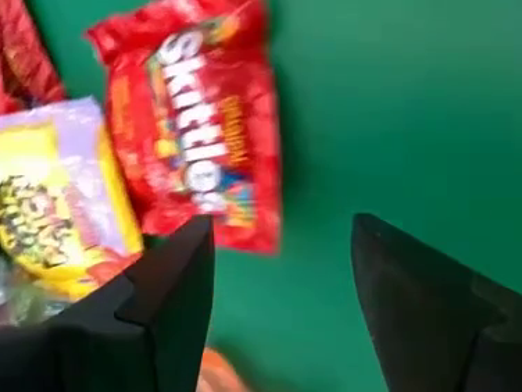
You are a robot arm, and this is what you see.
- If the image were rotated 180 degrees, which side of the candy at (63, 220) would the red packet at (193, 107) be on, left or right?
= left
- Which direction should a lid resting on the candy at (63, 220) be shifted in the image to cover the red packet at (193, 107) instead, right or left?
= right
